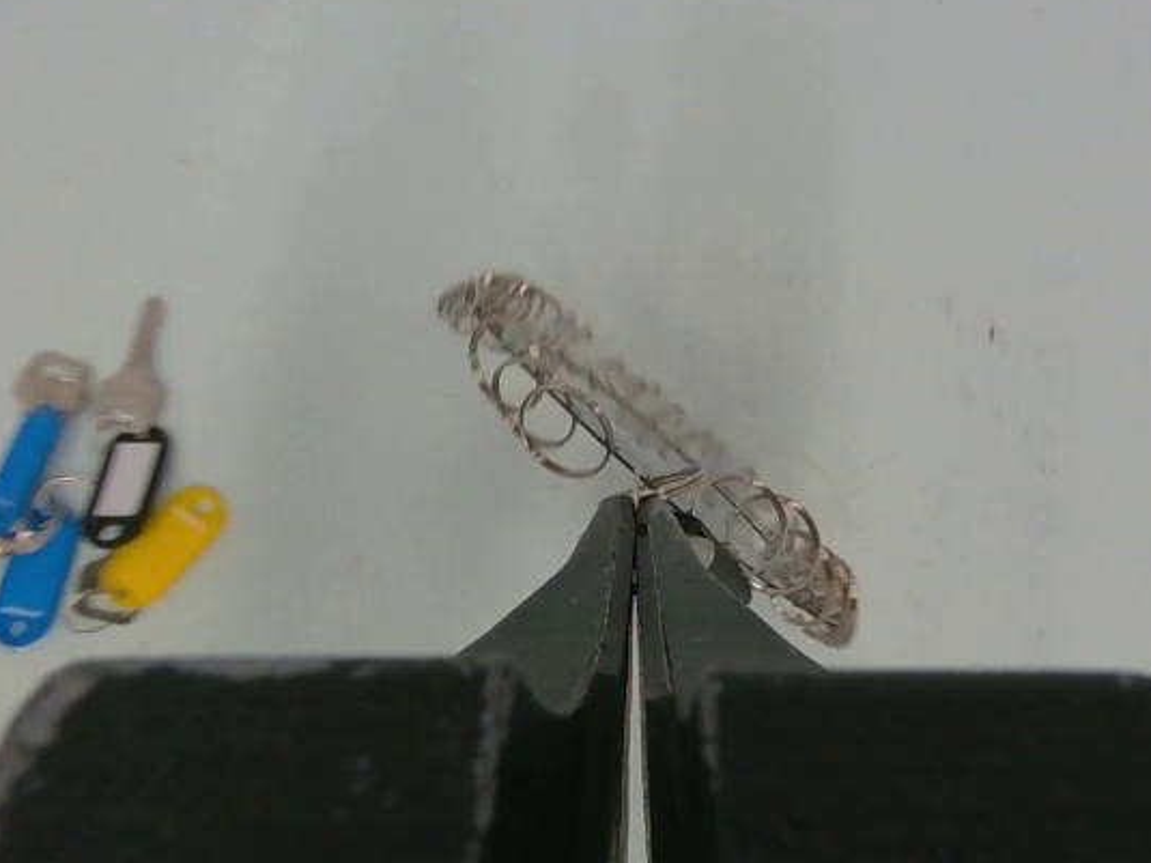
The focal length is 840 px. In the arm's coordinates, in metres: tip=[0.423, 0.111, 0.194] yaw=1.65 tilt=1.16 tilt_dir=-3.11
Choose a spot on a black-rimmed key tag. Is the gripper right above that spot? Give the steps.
Black-rimmed key tag: at (132, 470)
Going straight down, the gripper lands at: (589, 590)
Gap right in the picture ≈ -0.163 m
Gap up in the picture ≈ 0.039 m
Picture right, in the arm's axes = (cos(yaw), sin(yaw)) = (cos(1.65), sin(1.65)) = (-0.079, 0.997)
Picture up, in the arm's axes = (-sin(yaw), cos(yaw)) = (-0.997, -0.079)
Move = gap right × picture right + gap up × picture up = -0.163 × (-0.079, 0.997) + 0.039 × (-0.997, -0.079) = (-0.026, -0.166) m
Target = tip + move = (0.423, 0.111) + (-0.026, -0.166) = (0.397, -0.055) m
Distance to move = √((-0.026)² + (-0.166)²) = 0.168 m
Lined up (within 0.02 m)? 0.168 ≥ 0.02, so no
